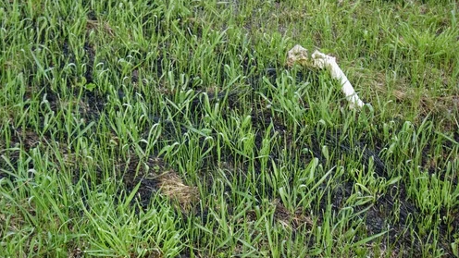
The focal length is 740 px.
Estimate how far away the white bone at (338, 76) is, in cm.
389.3
